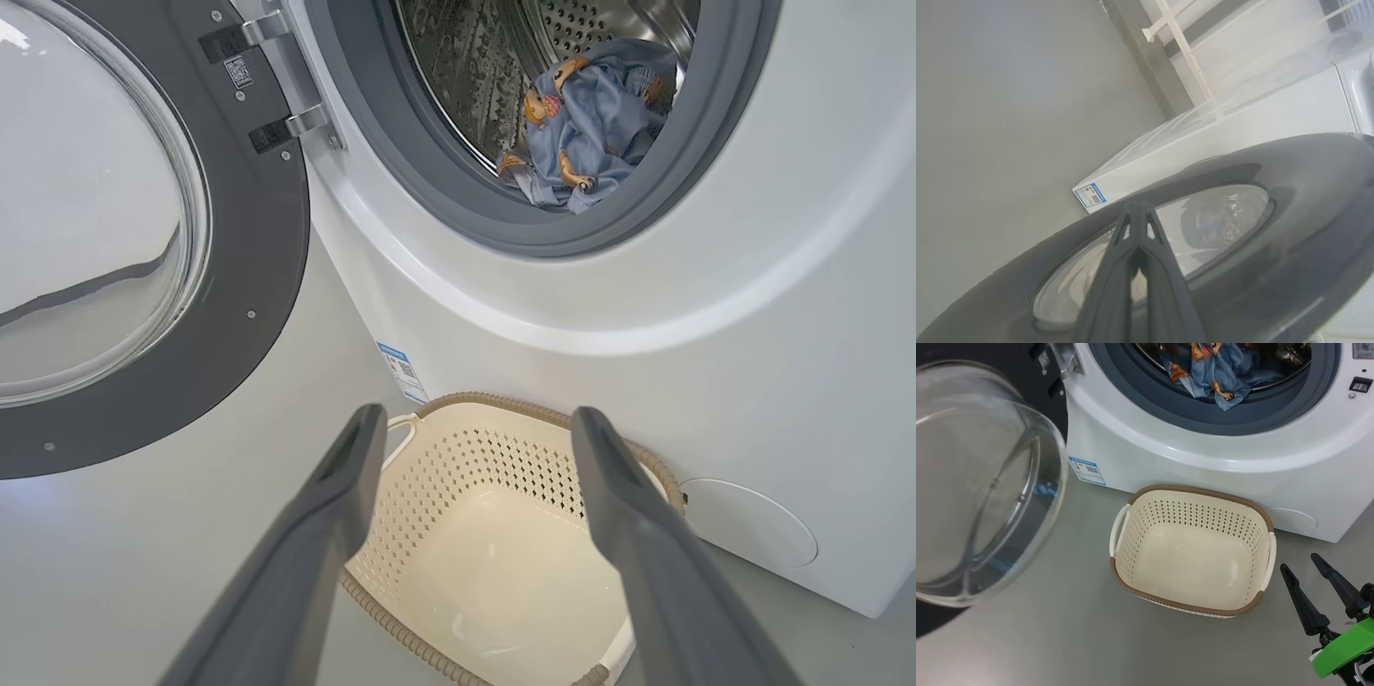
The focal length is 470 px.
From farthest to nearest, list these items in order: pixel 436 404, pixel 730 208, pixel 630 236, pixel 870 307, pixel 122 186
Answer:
pixel 436 404, pixel 122 186, pixel 630 236, pixel 730 208, pixel 870 307

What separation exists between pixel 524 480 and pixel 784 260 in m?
0.352

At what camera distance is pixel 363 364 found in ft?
2.637

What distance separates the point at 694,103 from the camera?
211 millimetres

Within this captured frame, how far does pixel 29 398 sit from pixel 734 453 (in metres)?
0.571

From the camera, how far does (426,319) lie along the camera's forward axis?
1.598 ft

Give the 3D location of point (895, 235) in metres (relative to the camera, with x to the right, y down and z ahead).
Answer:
(0.174, -0.043, 0.176)

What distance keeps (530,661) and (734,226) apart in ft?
1.269

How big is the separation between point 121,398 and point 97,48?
0.973ft

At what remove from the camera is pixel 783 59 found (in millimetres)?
181

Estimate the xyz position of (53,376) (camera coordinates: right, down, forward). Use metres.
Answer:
(-0.358, 0.030, 0.404)

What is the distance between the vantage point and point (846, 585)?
311 millimetres

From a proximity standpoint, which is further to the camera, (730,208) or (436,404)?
(436,404)

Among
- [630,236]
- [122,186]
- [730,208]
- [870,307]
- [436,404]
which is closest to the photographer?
[870,307]

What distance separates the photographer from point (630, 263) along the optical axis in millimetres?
295

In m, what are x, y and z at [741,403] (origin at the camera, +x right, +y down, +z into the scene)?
(0.174, 0.037, 0.279)

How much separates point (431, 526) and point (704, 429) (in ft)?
1.045

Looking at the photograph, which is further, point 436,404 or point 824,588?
point 436,404

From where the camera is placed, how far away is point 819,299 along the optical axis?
21.0 cm

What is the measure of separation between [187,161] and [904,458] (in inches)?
20.44

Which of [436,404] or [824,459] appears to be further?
[436,404]

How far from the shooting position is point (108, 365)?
423mm

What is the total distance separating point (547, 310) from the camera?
1.228 ft
